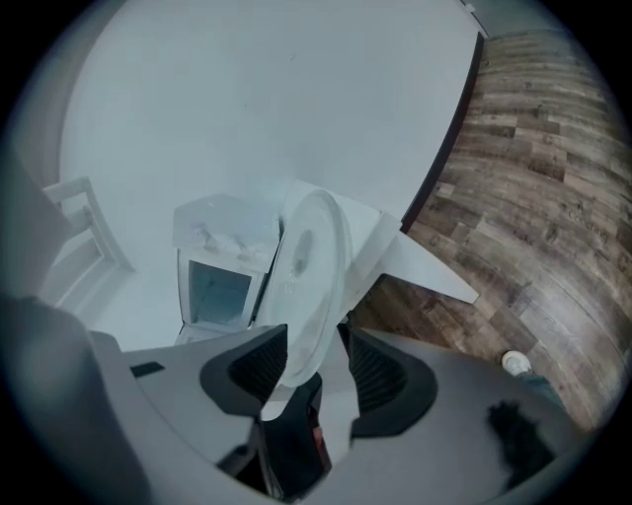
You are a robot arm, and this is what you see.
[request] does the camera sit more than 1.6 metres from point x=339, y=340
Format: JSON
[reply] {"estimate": false}
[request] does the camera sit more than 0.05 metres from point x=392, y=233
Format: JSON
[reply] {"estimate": true}
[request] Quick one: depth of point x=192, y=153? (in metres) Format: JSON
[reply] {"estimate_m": 0.410}
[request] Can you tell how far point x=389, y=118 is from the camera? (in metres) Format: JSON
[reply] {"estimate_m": 0.496}
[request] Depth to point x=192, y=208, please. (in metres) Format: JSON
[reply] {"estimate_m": 0.260}
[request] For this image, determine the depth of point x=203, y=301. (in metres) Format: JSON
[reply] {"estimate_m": 0.500}
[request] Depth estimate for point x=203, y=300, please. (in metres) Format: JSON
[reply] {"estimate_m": 0.504}
